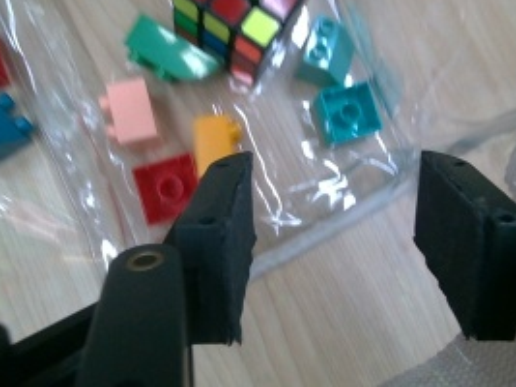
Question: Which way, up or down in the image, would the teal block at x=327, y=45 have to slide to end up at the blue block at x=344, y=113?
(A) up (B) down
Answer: B

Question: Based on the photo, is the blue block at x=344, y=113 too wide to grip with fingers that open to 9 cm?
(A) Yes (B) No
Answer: B

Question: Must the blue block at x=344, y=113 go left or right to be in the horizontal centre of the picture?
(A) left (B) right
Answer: A

